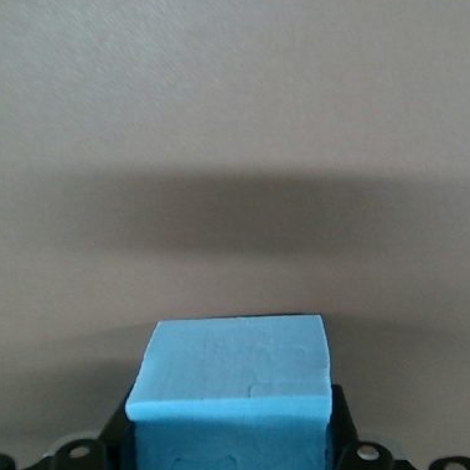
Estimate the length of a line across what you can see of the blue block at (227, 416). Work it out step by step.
True size ≈ 5.5 cm
Edges: (129, 416), (329, 416)
Size in the image = 329 - 129 = 200 px
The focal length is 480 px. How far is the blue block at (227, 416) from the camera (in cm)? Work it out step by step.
Distance = focal length · true size / size in the image = 480 · 5.5 / 200 = 13.2 cm
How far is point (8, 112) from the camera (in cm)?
14.7
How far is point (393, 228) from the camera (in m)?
0.163
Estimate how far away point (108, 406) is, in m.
0.175
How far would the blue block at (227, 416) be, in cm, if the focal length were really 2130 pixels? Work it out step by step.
Distance = focal length · true size / size in the image = 2130 · 5.5 / 200 = 58.6 cm
